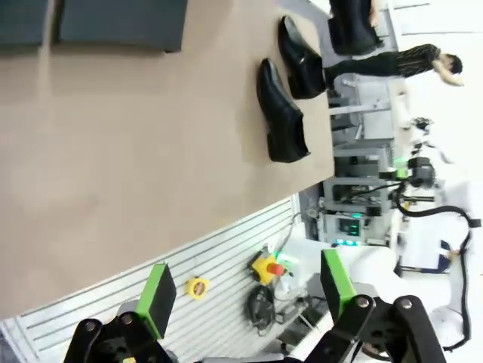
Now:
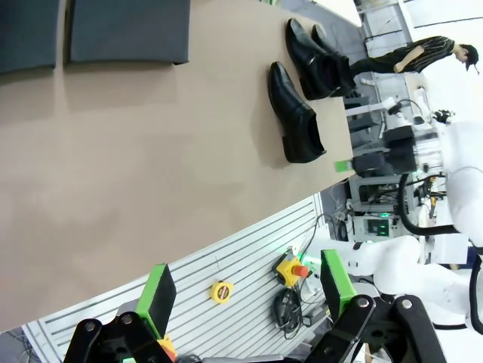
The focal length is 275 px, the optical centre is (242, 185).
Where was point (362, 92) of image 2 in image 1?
[342, 93]
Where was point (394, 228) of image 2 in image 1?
[365, 229]
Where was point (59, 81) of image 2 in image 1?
[44, 60]
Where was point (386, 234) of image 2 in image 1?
[357, 234]
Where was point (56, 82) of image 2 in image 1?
[41, 61]
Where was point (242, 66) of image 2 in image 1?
[233, 60]
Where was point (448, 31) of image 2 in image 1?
[435, 40]
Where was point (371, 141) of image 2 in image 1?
[347, 141]
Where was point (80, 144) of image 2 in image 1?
[63, 131]
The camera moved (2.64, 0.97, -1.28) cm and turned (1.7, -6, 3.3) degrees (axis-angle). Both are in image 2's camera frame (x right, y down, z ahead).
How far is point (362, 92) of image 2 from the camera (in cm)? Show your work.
Same point in image 1: (342, 93)
Lens distortion: too large to triangulate
Estimated depth: about 337.7 cm
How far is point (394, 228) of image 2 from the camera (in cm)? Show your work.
Same point in image 1: (365, 229)
Lens distortion: too large to triangulate
Estimated depth: about 248.9 cm
